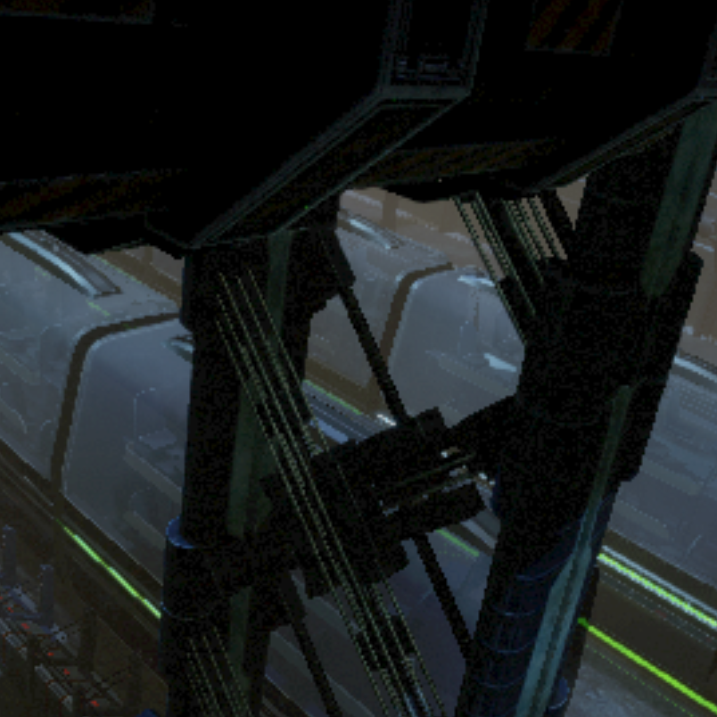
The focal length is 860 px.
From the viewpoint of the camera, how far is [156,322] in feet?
48.2

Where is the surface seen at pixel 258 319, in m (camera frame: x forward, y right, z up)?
(5.53, -0.62, 0.26)

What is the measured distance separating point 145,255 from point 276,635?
14225 millimetres

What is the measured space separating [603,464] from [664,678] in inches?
544

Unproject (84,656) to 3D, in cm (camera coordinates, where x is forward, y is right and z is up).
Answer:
(1355, -406, -446)

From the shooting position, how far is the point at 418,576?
11777mm

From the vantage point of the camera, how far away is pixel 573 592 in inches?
192

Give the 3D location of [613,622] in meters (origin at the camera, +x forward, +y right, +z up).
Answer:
(15.80, 4.80, -4.85)

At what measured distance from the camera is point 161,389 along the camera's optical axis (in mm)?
14782

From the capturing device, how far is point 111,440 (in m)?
14.4

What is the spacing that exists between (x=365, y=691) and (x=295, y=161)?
11908 millimetres

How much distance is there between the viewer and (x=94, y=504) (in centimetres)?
1477

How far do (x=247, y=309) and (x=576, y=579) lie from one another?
2580mm

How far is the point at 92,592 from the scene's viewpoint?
14.6 meters

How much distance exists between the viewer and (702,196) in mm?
3997

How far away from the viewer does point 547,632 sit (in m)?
4.81
